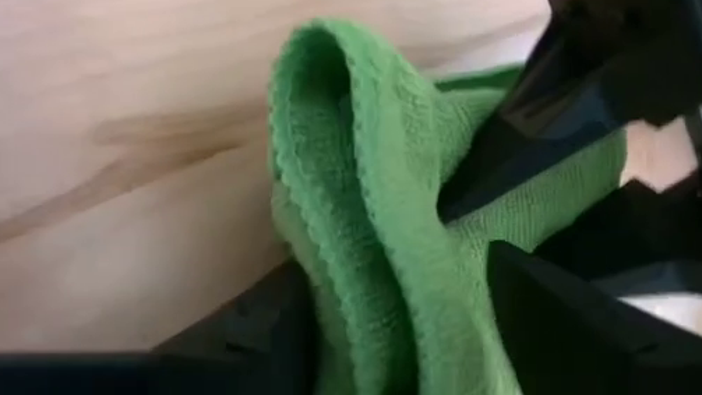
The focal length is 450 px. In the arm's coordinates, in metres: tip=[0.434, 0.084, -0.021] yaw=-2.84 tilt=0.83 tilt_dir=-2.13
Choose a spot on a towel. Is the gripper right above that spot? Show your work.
Towel: at (362, 277)
Where the gripper would land: (406, 260)
Gap right in the image: about -0.021 m
Gap up in the image: about -0.003 m
Image right, in the arm's axes = (cos(yaw), sin(yaw)) = (cos(-2.84), sin(-2.84)) = (-0.955, -0.297)
Image up, in the arm's axes = (-sin(yaw), cos(yaw)) = (0.297, -0.955)
Move = gap right * image right + gap up * image up = -0.021 * (-0.955, -0.297) + (-0.003) * (0.297, -0.955) = (0.019, 0.009) m
Goal = tip + move = (0.434, 0.084) + (0.019, 0.009) = (0.453, 0.093) m
Length of the move = sqrt(0.019^2 + 0.009^2) = 0.021 m
Lined up (within 0.02 m)? 0.021 >= 0.02, so no
